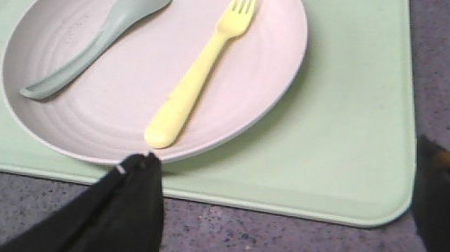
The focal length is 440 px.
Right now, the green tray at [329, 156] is 7.2 in from the gripper tips.
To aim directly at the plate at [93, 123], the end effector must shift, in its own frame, down.
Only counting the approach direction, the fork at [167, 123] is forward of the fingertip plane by 6.8 in.
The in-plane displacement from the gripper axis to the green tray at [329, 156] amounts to 1.2 in to the right and 3.6 in down.
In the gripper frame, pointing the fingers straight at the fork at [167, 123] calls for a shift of 3.1 in to the left and 3.0 in down.
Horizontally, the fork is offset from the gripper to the left.
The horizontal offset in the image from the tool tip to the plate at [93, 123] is 5.3 in to the left.
